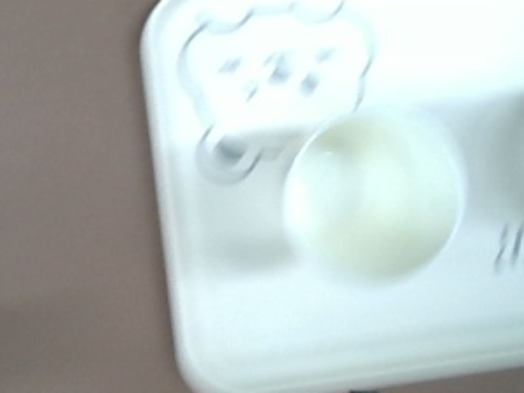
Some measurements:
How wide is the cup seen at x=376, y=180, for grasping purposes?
approx. 91mm
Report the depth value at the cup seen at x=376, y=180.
approx. 369mm
